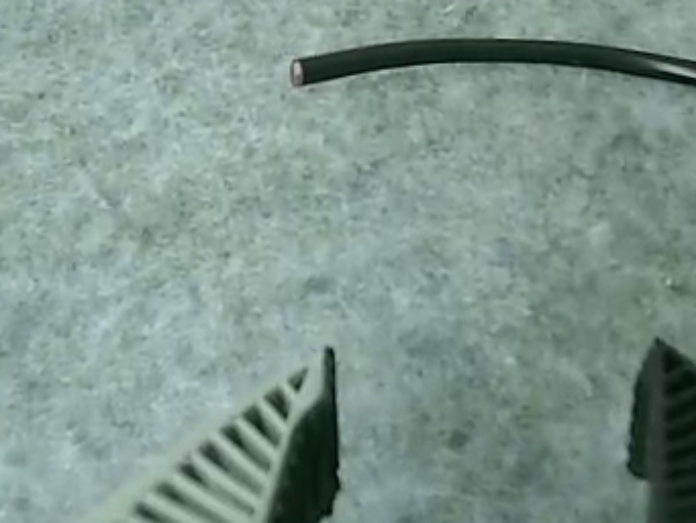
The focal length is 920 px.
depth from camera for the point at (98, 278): 19.4cm
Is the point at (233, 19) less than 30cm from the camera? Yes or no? yes
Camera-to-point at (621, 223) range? 18.4cm
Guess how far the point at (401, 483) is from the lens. 16.9cm
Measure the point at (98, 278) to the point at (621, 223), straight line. 10.7cm
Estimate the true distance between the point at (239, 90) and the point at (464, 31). 5.3cm
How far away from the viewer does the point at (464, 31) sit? 20.9cm
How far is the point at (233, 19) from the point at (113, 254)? 6.3cm
